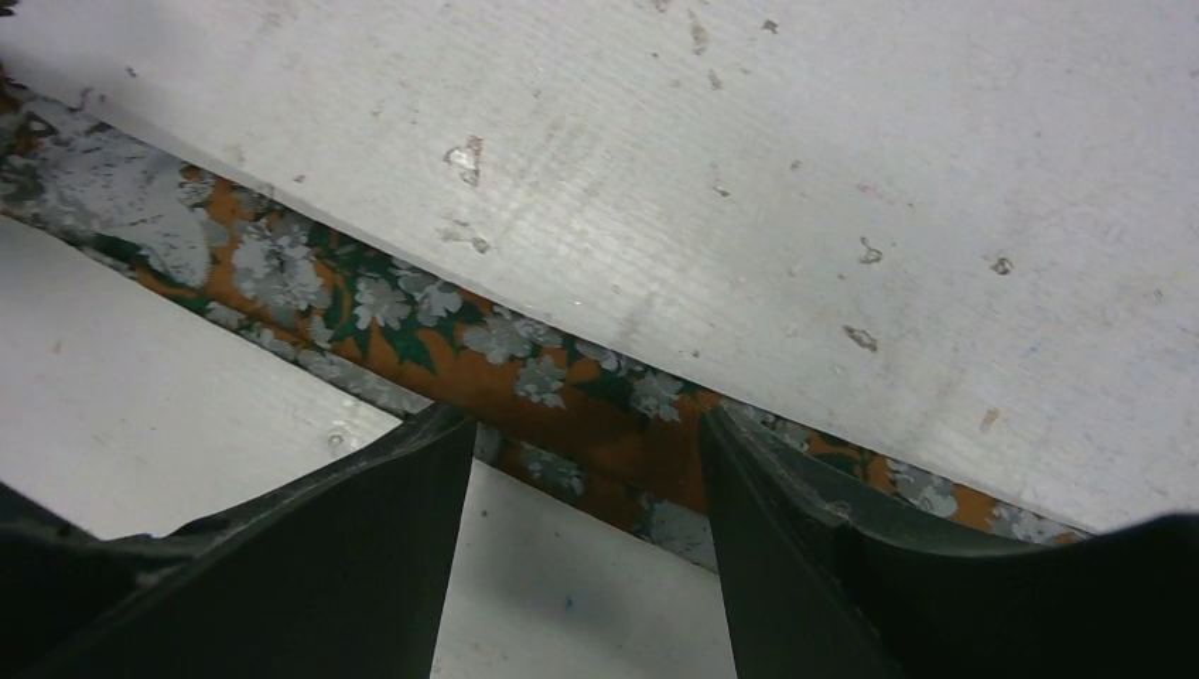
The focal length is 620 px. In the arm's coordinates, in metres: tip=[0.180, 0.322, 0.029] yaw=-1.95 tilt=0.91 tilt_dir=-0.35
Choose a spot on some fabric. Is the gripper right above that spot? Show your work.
Fabric: pixel (398, 335)
Where the gripper would land: (586, 408)
Offset right in the image: about -0.052 m
Offset up in the image: about 0.019 m
Image right, in the arm's axes = (cos(yaw), sin(yaw)) = (cos(-1.95), sin(-1.95)) = (-0.370, -0.929)
Image up, in the arm's axes = (-sin(yaw), cos(yaw)) = (0.929, -0.370)
Move = offset right * image right + offset up * image up = -0.052 * (-0.370, -0.929) + 0.019 * (0.929, -0.370) = (0.037, 0.041) m
Goal = tip + move = (0.180, 0.322) + (0.037, 0.041) = (0.217, 0.363) m
Distance to move = sqrt(0.037^2 + 0.041^2) = 0.055 m
Lined up (within 0.02 m)? 0.055 >= 0.02, so no
